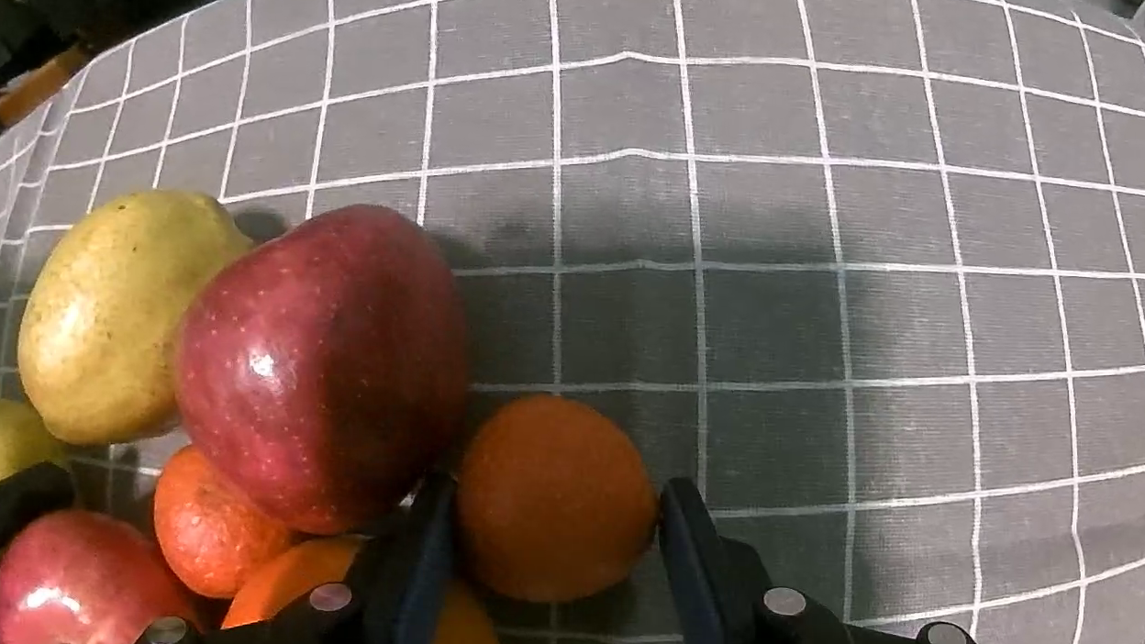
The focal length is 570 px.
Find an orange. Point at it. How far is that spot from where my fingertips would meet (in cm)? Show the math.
Where the fingertips would meet: pixel (565, 508), depth ≈ 12.9 cm
Orange: pixel (556, 497), depth ≈ 10.2 cm
Ahead = object depth − fingertip depth = 10.2 − 12.9 = -2.7 cm
Right of the fingertips ≈ -0.2 cm
Down from the fingertips ≈ -1.0 cm
Total distance = √(ahead² + right² + down²) = √((-2.7)² + (-0.2)² + (-1.0)²) = 2.9 cm
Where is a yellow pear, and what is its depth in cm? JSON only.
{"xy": [113, 294], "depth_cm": 10.3}
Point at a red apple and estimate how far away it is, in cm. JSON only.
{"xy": [321, 357], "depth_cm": 9.0}
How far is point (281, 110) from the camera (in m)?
0.174
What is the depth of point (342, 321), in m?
0.092
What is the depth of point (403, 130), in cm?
16.6
